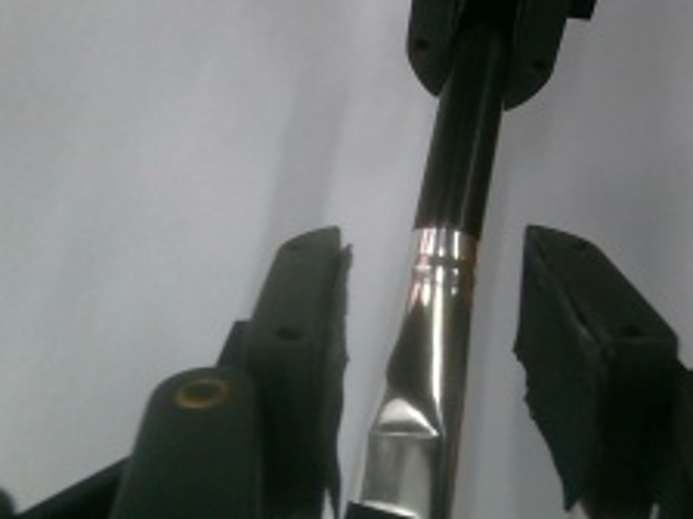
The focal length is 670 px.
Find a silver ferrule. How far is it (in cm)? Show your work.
Pixel: (406, 480)
Opposite edges: (402, 514), (449, 230)
Apparent span = √((449 − 402)² + (514 − 230)²) = 288 px
Physical span ≈ 3.7 cm
Depth = focal length × physical span / apparent span = 670 × 3.7 / 288 = 8.6 cm
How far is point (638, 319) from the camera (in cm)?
7.6
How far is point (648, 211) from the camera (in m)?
0.177
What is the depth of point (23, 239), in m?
0.162
